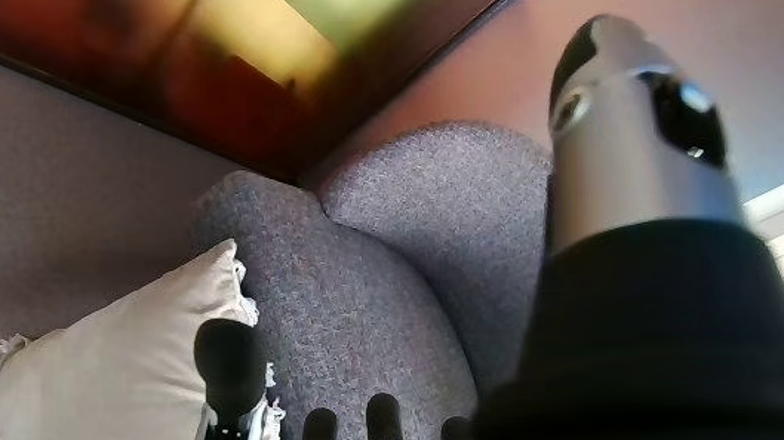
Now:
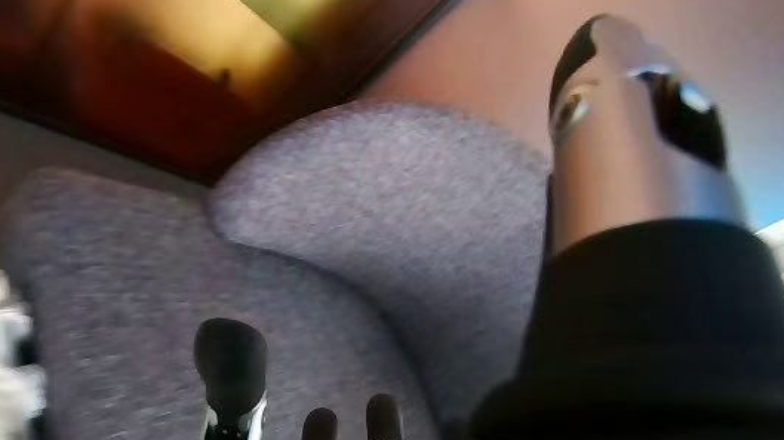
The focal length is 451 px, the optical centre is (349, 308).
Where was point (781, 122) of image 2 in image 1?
[735, 133]
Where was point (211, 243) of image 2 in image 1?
[325, 223]
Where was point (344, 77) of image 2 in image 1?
[385, 83]
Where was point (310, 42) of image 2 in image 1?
[362, 58]
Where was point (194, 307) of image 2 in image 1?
[328, 265]
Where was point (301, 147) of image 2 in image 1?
[390, 155]
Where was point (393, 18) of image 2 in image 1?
[430, 36]
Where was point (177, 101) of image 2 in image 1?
[251, 105]
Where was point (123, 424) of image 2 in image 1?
[309, 332]
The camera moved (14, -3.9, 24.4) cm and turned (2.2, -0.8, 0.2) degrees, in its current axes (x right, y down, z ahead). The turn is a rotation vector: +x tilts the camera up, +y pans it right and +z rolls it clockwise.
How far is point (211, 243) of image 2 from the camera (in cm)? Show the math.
In image 1: (325, 223)
Lens distortion: small
Corrected for the turn = (325, 223) rotated by (-2.2, 0.8, -0.2) degrees = (331, 241)
Parallax in x = 331 − 211 = 120 px
Pixels from centre = 331 − 349 = -18 px
Depth = (focal length × move right − pixels from centre × move ahead) ÷ parallax = (451 × 14 − (-18) × 24.4) ÷ 120 = (6314 − (-439.2)) ÷ 120 = 6753.2 ÷ 120 = 56.3 cm
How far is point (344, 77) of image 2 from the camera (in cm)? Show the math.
In image 1: (385, 83)
Lens distortion: small
Corrected for the turn = (385, 83) rotated by (-2.2, 0.8, -0.2) degrees = (390, 104)
Parallax in x = 390 − 344 = 46 px
Pixels from centre = 390 − 349 = 41 px
Depth = (focal length × move right − pixels from centre × move ahead) ÷ parallax = (451 × 14 − 41 × 24.4) ÷ 46 = (6314 − 1000.4) ÷ 46 = 5313.6 ÷ 46 = 115.5 cm
